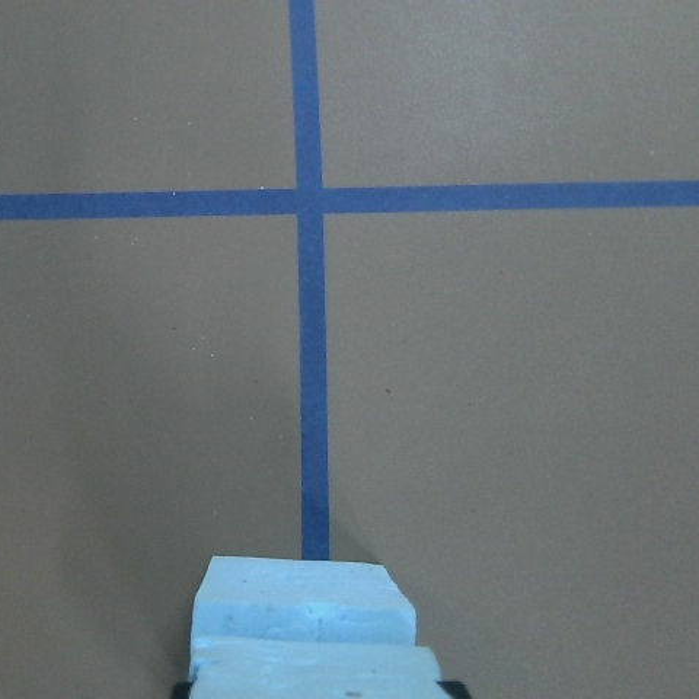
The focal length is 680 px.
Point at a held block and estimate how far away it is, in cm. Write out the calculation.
Position in the image: (313, 673)
Opposite edges: (192, 667), (437, 667)
Size in pixels = 437 - 192 = 245 px
Physical size ≈ 6.0 cm
Depth = focal length · physical size / size in pixels = 680 · 6.0 / 245 = 16.7 cm
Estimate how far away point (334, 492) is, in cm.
25.0
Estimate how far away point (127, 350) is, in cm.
25.6
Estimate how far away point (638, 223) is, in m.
0.258
